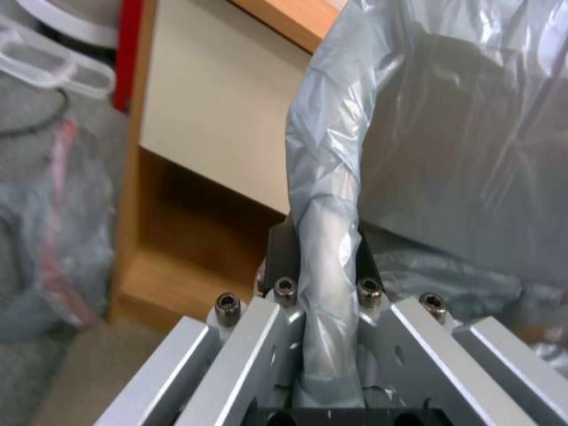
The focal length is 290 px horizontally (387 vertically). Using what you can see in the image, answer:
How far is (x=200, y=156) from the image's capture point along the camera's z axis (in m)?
0.334

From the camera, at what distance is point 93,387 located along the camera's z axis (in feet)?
1.346

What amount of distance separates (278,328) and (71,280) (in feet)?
1.295

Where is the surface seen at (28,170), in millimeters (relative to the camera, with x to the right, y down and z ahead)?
(-498, -62, 561)

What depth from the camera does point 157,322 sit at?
48.1 centimetres

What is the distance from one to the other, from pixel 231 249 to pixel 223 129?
1.000 feet

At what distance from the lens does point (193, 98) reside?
0.301 metres

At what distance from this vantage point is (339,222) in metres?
0.103

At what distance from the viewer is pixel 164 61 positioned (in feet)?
0.927

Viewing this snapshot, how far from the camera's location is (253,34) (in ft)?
0.887

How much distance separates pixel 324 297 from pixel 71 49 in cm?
102.4

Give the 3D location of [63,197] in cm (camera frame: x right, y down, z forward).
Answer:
(-31.7, -1.6, 41.3)

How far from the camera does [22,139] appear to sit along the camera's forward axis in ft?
1.953

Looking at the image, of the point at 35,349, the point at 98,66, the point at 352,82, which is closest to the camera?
the point at 352,82

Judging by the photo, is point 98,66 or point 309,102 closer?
point 309,102

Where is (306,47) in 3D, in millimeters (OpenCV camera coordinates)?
(20, -113, 265)

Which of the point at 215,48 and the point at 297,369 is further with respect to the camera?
the point at 215,48

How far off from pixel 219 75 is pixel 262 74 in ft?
0.140

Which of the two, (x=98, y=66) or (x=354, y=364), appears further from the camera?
(x=98, y=66)

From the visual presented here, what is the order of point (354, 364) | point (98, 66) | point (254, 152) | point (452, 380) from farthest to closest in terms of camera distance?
point (98, 66) → point (254, 152) → point (354, 364) → point (452, 380)

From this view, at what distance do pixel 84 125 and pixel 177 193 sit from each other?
0.299 m

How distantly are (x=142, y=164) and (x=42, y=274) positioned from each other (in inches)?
6.25

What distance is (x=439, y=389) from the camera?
0.070 meters
